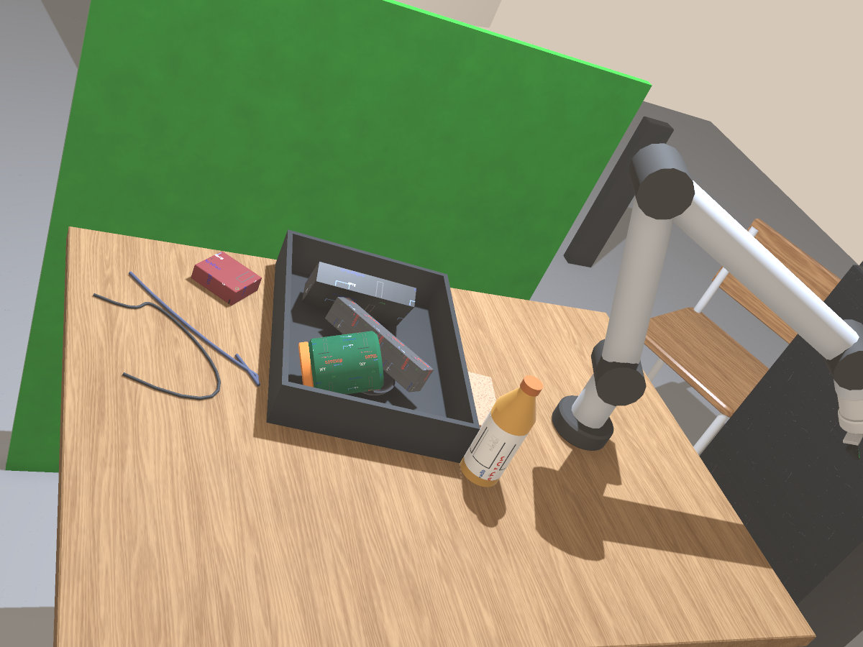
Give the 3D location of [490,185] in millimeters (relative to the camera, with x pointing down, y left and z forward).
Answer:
(-302, -130, 1938)

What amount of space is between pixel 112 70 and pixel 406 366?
2.448 feet

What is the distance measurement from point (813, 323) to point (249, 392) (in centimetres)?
85.9

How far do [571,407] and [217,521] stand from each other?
2.186 feet

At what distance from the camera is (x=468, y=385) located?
4.520ft

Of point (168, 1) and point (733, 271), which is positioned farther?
point (168, 1)

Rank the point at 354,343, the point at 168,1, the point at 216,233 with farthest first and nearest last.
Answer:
the point at 216,233
the point at 168,1
the point at 354,343

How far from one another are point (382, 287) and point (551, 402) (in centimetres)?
36.5

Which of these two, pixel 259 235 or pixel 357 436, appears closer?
pixel 357 436

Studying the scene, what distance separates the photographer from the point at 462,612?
3.691 ft

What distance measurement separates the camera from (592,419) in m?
1.480

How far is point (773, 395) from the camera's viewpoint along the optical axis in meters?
2.332

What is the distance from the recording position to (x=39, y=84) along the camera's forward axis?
11.535 ft

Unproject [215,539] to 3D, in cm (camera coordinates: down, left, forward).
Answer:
(25.9, 25.9, 106.5)

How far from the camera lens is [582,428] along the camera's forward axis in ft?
4.858

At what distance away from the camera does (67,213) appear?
5.581 feet

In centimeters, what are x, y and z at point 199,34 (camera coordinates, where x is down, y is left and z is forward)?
(-50.5, 40.5, 154.8)

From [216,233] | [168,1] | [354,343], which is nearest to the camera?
[354,343]

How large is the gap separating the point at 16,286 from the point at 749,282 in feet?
6.881

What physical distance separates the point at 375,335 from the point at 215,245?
0.675 meters

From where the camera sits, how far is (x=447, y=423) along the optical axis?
1.291 m

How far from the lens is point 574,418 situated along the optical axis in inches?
58.83

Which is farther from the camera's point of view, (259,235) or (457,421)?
(259,235)
